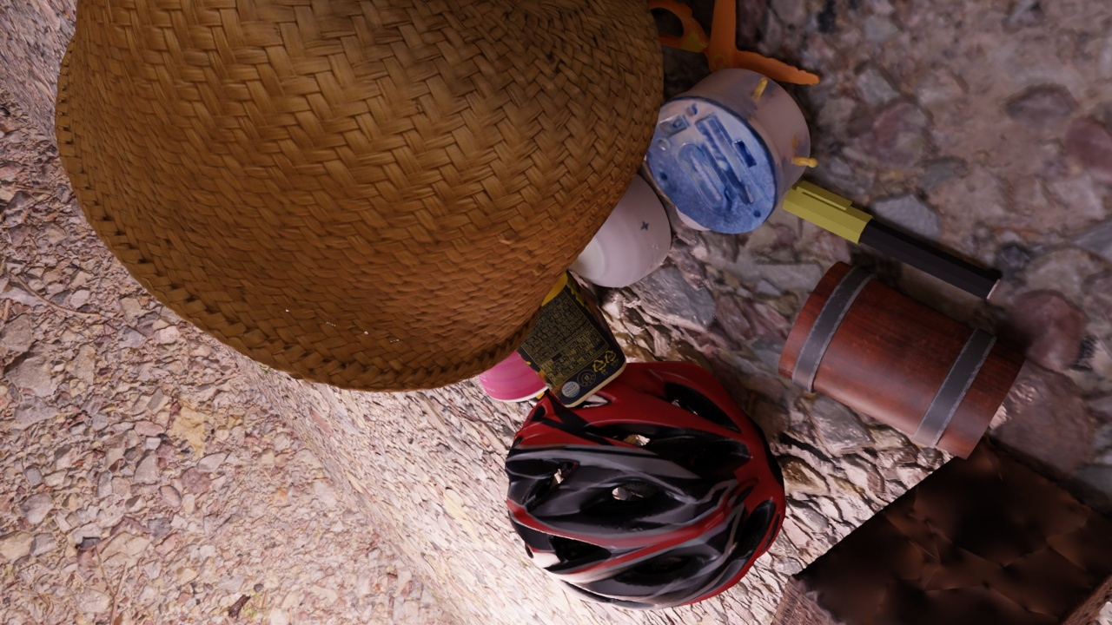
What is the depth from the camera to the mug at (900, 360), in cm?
48.1
